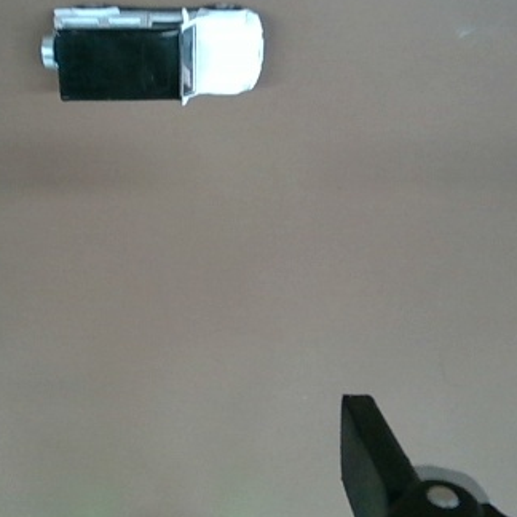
The left/right displacement of the jeep seen at [150, 58] relative to the tool tip is 19 mm left.
The approach-axis offset between the TCP and the jeep seen at [150, 58] is 197 mm.
In the camera picture, the jaws need to travel toward the jeep seen at [150, 58] by going up.
